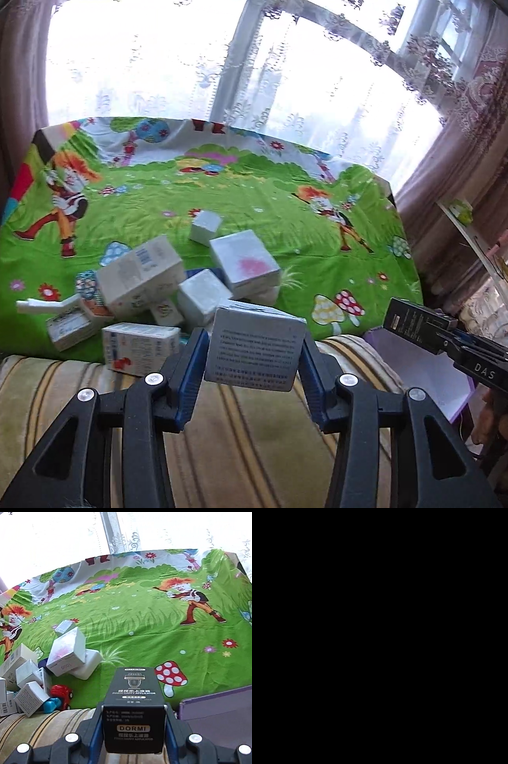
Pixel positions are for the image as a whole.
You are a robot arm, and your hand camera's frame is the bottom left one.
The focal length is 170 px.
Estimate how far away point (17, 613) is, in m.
0.511
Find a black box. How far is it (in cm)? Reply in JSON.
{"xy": [134, 711], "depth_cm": 9.6}
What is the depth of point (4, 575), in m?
0.596
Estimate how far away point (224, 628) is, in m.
0.340
